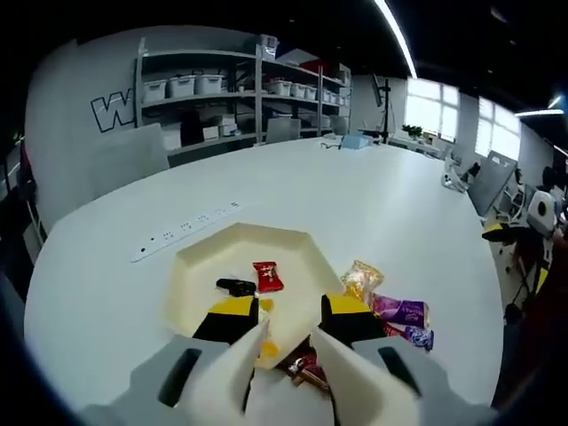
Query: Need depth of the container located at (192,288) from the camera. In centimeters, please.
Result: 20.3 cm.
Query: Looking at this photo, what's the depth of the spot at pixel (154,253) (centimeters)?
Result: 26.1 cm.
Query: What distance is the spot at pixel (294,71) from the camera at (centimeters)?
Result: 236.5 cm.
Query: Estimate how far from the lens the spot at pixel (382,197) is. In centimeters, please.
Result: 45.6 cm.
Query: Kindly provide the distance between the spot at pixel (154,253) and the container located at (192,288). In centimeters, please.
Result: 12.6 cm.
